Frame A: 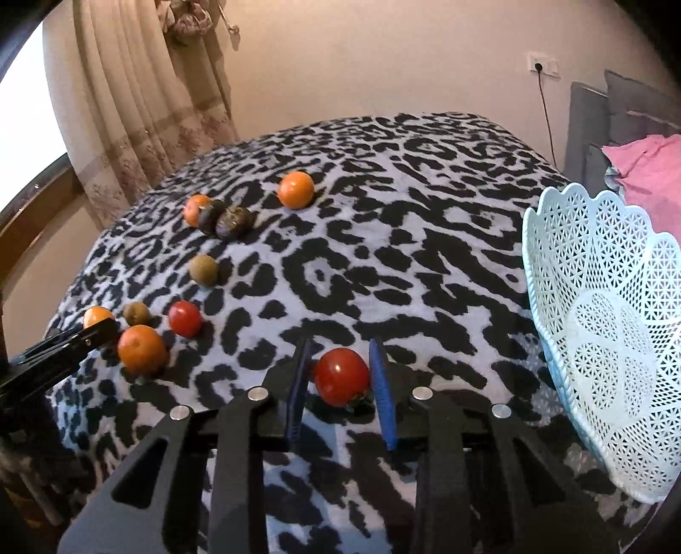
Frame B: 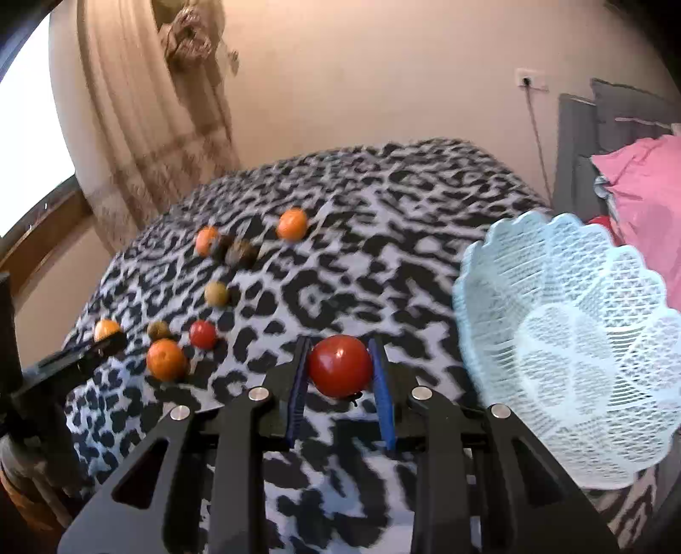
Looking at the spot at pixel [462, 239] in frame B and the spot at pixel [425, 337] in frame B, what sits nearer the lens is the spot at pixel [425, 337] in frame B.
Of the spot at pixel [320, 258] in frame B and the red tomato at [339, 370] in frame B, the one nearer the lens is the red tomato at [339, 370] in frame B.
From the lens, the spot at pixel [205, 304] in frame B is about twenty-seven centimetres away.
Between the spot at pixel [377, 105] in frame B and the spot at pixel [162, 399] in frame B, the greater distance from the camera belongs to the spot at pixel [377, 105] in frame B.
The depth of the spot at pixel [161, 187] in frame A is forty-five centimetres.
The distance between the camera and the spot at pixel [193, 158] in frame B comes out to ninety-one centimetres.
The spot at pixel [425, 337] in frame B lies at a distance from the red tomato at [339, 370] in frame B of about eleven centimetres.
